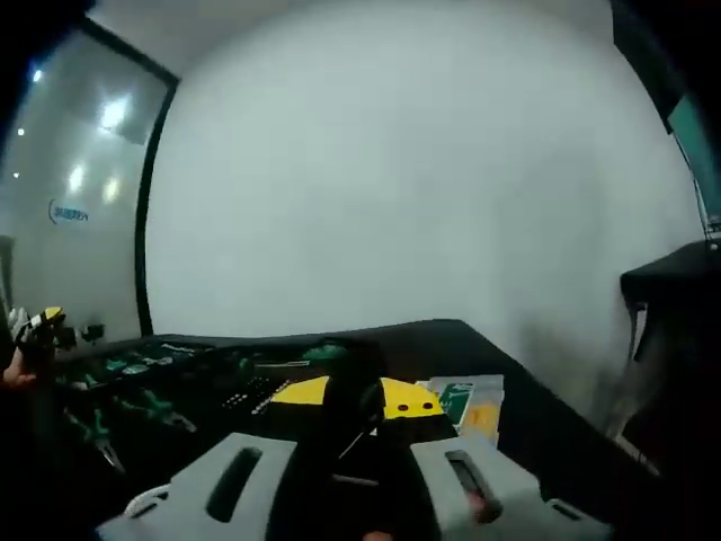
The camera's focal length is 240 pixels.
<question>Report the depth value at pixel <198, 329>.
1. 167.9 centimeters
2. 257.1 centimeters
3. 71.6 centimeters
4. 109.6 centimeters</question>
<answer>3</answer>
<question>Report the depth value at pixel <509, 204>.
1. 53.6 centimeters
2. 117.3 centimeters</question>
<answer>1</answer>
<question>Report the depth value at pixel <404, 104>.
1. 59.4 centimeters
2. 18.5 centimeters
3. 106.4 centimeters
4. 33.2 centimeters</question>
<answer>1</answer>
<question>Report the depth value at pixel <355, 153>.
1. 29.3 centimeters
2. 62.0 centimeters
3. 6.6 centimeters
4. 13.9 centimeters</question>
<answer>2</answer>
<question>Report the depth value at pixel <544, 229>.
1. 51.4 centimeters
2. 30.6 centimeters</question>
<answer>1</answer>
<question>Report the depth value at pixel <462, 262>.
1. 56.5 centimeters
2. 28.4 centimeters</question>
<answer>1</answer>
